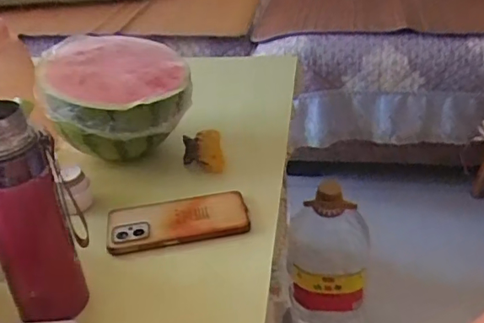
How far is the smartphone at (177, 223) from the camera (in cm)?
61.4
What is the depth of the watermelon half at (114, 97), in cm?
72.8
